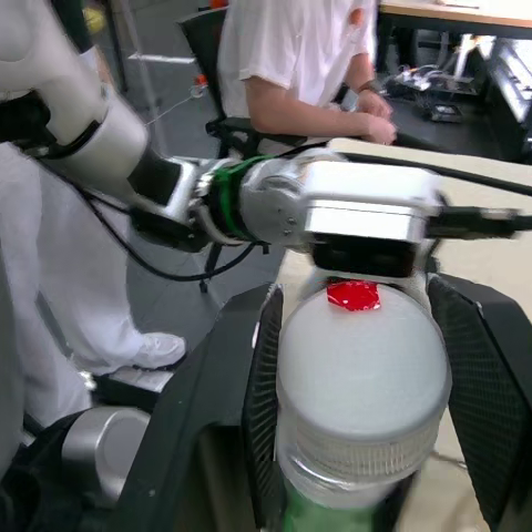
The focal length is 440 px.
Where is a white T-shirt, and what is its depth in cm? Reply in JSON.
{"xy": [298, 44], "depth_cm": 91.0}
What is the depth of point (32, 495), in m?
0.378
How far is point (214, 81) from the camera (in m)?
1.129
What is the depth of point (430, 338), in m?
0.089
